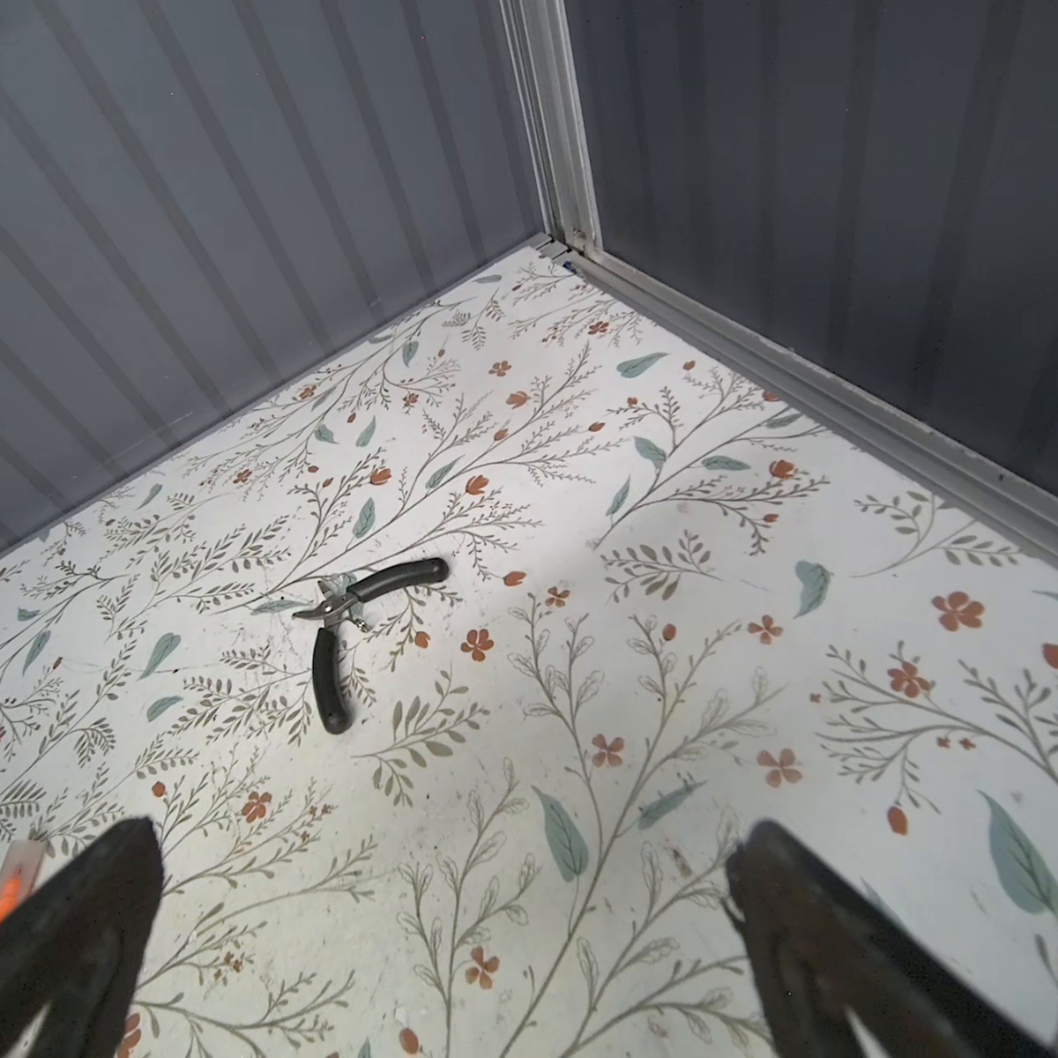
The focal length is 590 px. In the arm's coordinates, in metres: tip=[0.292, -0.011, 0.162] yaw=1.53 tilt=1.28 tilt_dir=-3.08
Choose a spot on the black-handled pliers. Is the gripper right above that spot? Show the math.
Black-handled pliers: pixel (328, 678)
Where the gripper would land: (595, 1010)
Error right in the image ≈ -0.110 m
Error up in the image ≈ 0.131 m
Image right, in the arm's axes = (cos(yaw), sin(yaw)) = (cos(1.53), sin(1.53)) = (0.041, 0.999)
Image up, in the arm's axes = (-sin(yaw), cos(yaw)) = (-0.999, 0.041)
Move = error right × image right + error up × image up = -0.110 × (0.041, 0.999) + 0.131 × (-0.999, 0.041) = (-0.135, -0.105) m
Target = tip + move = (0.292, -0.011) + (-0.135, -0.105) = (0.157, -0.116) m
Distance to move = √((-0.135)² + (-0.105)²) = 0.171 m
Lined up (within 0.02 m)? 0.171 ≥ 0.02, so no
